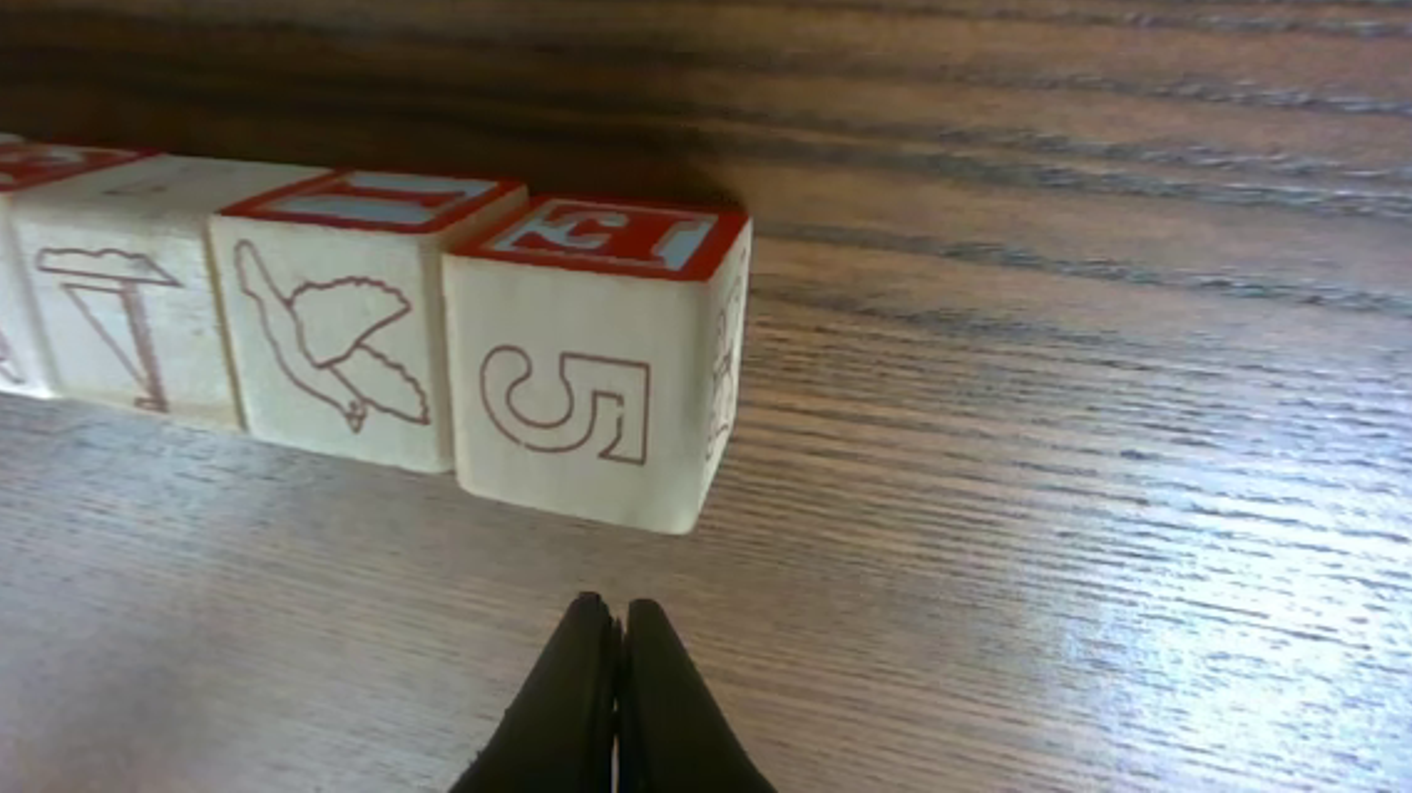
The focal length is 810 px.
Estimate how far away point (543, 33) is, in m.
0.103
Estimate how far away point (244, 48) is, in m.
0.117
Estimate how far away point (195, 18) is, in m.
0.118
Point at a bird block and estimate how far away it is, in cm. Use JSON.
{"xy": [334, 244], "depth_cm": 8.9}
